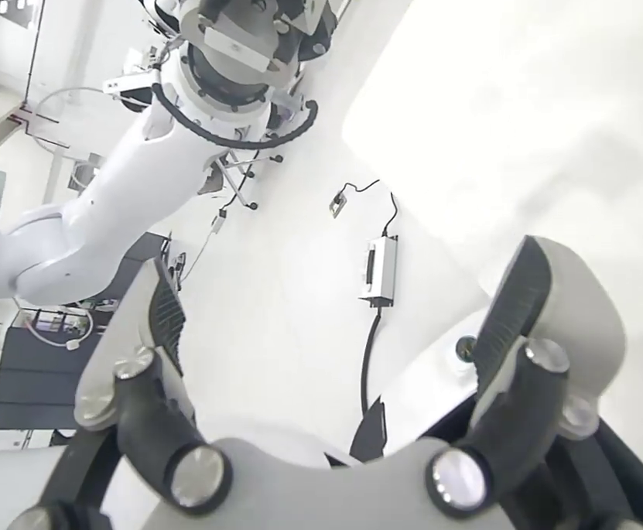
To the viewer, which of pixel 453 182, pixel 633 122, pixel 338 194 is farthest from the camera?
pixel 338 194

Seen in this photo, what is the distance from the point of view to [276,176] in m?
2.771

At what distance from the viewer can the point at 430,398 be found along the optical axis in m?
0.698

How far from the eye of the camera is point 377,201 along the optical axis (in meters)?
1.589

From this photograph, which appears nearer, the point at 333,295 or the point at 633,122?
the point at 633,122

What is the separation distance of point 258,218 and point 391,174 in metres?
2.518

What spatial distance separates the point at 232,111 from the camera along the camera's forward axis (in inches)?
10.65

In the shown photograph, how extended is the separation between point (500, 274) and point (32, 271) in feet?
1.662

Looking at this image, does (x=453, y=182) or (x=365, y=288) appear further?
(x=365, y=288)

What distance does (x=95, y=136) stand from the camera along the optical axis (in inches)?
239.96

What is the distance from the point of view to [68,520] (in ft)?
0.219

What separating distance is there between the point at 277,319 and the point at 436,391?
1511 mm

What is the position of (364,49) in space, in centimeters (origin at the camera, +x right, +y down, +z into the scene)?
(27.5, -136.1, 202.9)

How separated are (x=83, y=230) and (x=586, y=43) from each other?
54.9 cm

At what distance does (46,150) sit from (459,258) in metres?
7.437

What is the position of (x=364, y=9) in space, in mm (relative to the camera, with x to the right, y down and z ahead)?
(295, -1726, 2154)

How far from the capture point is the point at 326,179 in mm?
2050

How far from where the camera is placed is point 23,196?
18.118 ft

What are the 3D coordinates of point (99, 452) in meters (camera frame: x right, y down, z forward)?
(-0.045, 0.038, 0.077)

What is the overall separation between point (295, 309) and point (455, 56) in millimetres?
1681

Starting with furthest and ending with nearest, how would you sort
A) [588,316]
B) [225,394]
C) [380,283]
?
[225,394]
[380,283]
[588,316]

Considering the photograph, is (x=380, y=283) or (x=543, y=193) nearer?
(x=543, y=193)

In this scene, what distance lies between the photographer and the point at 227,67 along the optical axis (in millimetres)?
224
